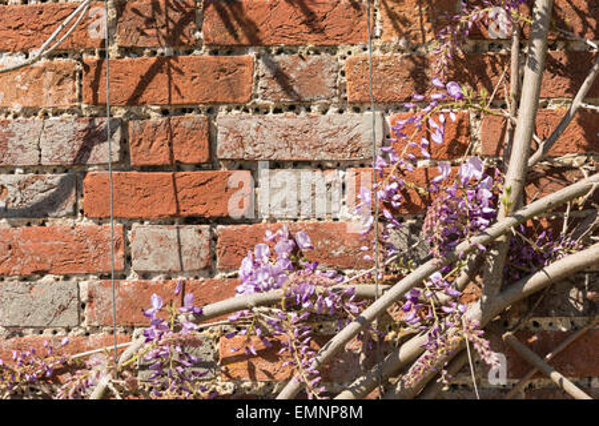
### Can the hand, opened 0.17 m, get around the flower cluster at (172,350)? Return a boolean.
True

### ok so the flower cluster at (172,350) or the brick at (276,361), which is the big one
brick

### What distance is the twig at (545,368) from the camera at (m)?
1.23

### Measure the straight-line distance from the brick at (276,361) to the flower cluster at (172,350). Measure in m.
0.14

### If you measured straight from the twig at (545,368) to the bare branch at (437,266) with a ruler, what would you get (m)?
0.19

